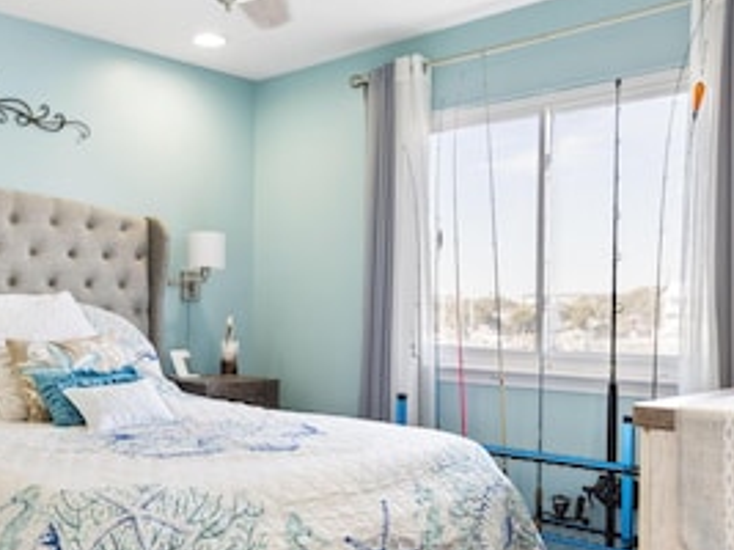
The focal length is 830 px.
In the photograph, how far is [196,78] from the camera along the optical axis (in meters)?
4.58

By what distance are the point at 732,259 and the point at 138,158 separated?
2.77m

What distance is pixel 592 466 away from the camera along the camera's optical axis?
3206mm

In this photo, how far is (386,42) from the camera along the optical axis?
432 cm

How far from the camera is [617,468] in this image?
3.13m

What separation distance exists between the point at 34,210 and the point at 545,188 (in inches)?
91.5

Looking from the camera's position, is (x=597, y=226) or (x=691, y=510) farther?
(x=597, y=226)

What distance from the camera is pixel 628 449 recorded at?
3.47m

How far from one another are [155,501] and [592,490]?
7.00 feet

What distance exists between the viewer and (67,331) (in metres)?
3.14

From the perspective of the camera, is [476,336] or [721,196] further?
[476,336]

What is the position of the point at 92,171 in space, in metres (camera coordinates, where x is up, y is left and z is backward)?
(0.52, 1.39, -4.02)

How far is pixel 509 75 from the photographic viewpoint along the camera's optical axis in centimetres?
393

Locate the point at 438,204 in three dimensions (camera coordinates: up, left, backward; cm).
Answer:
(33, -32, -410)

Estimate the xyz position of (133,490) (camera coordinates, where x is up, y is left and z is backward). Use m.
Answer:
(-0.46, 0.50, -1.69)

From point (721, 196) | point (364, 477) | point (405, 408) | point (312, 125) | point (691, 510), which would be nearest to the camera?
point (691, 510)

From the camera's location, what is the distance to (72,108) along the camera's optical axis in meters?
3.94

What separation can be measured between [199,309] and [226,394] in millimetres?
740

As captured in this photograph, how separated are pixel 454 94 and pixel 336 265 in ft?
3.51

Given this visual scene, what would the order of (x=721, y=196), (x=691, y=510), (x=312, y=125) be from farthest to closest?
(x=312, y=125) > (x=721, y=196) > (x=691, y=510)

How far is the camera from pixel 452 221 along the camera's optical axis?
4068 mm

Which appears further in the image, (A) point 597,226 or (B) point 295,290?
(B) point 295,290

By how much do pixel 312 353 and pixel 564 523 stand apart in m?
1.63
